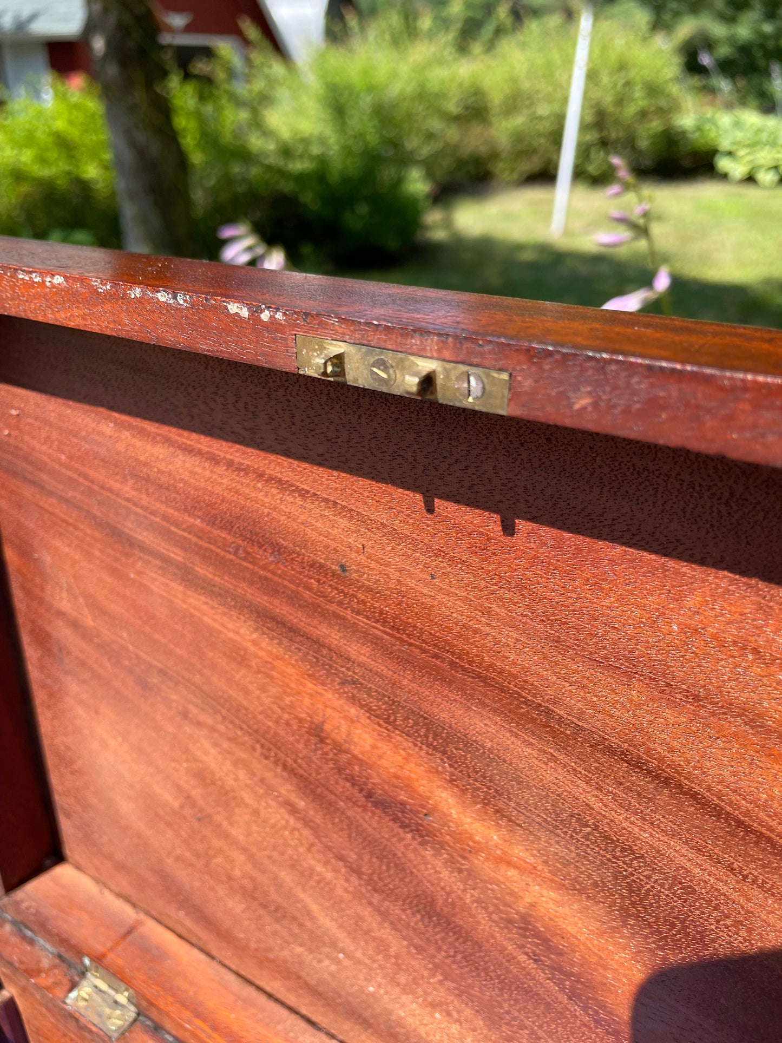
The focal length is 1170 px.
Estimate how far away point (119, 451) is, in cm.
34.0
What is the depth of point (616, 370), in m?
0.244
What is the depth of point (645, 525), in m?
0.269
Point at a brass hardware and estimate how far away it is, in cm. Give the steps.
Position in the image: (405, 373)
Opposite edges: (296, 353), (507, 394)
Apparent size = √((507 − 296)² + (394 − 353)²) = 215 px
Real size ≈ 4.8 cm
Depth = focal length × real size / apparent size = 1170 × 4.8 / 215 = 26.1 cm
